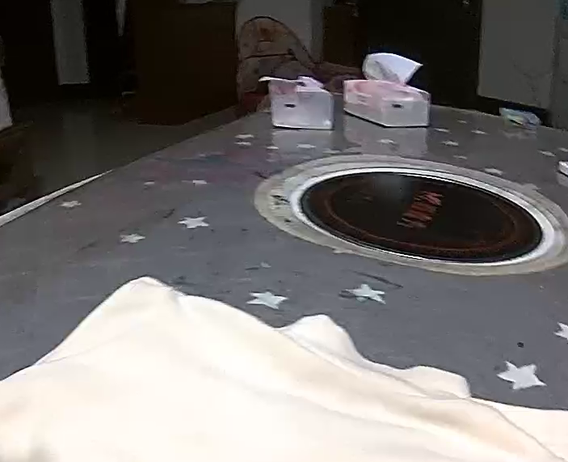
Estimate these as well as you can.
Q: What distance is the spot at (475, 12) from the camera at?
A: 449 centimeters
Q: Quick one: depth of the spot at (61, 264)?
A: 43 centimeters
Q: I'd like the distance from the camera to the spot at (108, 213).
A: 54 centimeters
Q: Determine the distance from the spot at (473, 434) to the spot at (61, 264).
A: 33 centimeters
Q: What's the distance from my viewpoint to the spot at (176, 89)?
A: 393 centimeters
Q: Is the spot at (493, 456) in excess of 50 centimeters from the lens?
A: No
